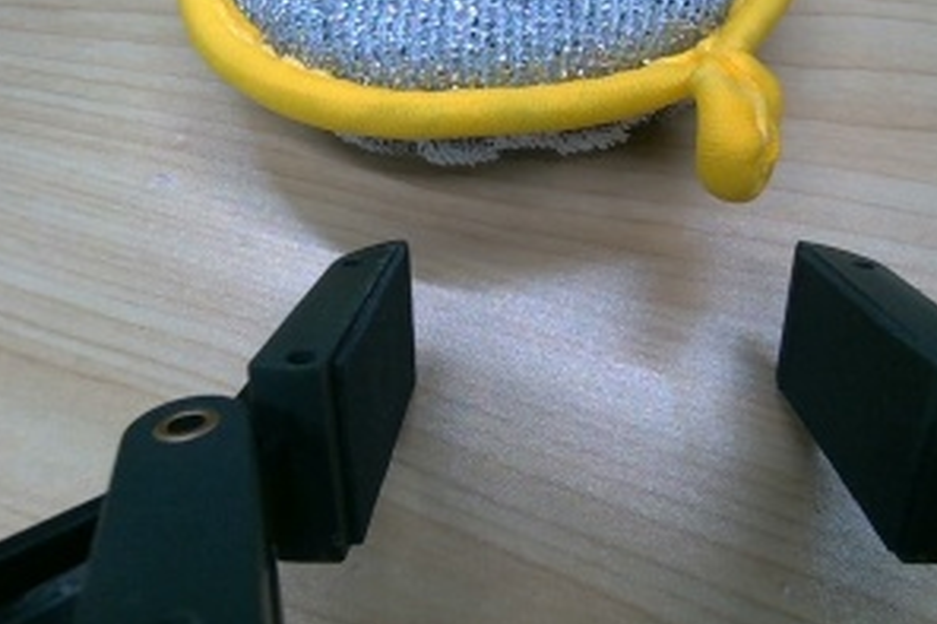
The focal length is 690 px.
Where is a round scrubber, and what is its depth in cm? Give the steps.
Position in the image: (463, 23)
Endpoints: (194, 44), (758, 44)
Apparent size = 758 - 194 = 564 px
Real size ≈ 9.2 cm
Depth = focal length * real size / apparent size = 690 * 9.2 / 564 = 11.3 cm
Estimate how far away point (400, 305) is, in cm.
8.8
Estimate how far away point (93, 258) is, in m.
0.120
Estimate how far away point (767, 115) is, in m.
0.093
